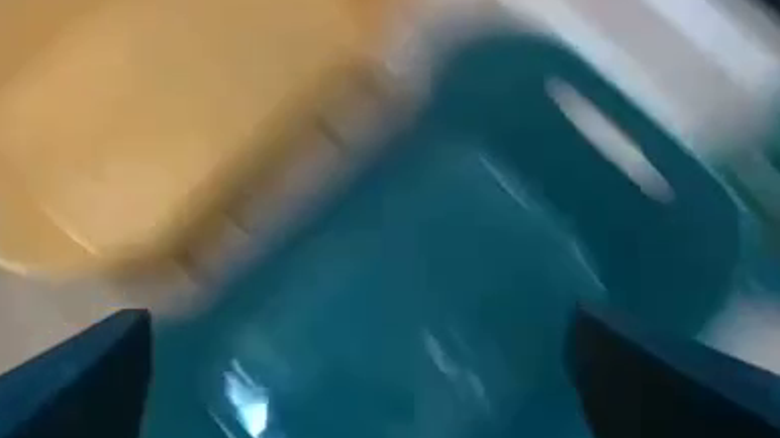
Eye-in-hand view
To get to the teal plastic bin at pixel column 364, row 418, does the yellow bin at pixel column 89, row 53 need to travel up or down in the frame?
A. down
B. up
A. down
In terms of the image's left and right, which way does the teal plastic bin at pixel column 364, row 418 go to reach the yellow bin at pixel column 89, row 53?
A. left
B. right
A. left
